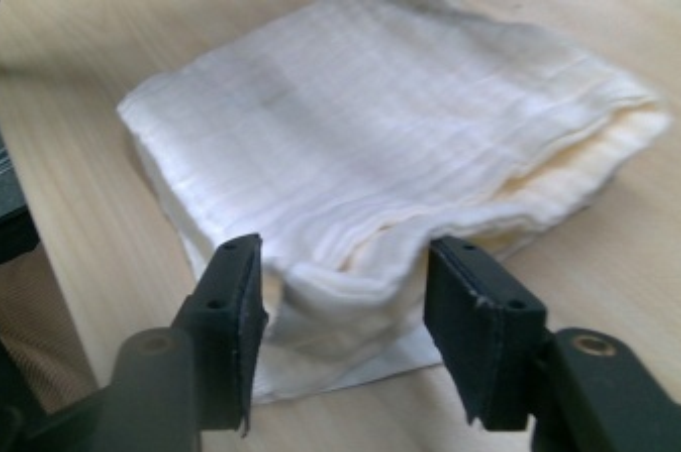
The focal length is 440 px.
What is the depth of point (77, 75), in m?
0.224
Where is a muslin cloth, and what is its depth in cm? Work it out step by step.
Location: (397, 124)
Opposite edges: (194, 266), (618, 71)
Size in pixels = sqrt((618 - 194)^2 + (266 - 71)^2) = 467 px
Physical size ≈ 14.9 cm
Depth = focal length * physical size / size in pixels = 440 * 14.9 / 467 = 14.0 cm
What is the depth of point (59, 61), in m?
0.233
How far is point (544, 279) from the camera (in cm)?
13.6
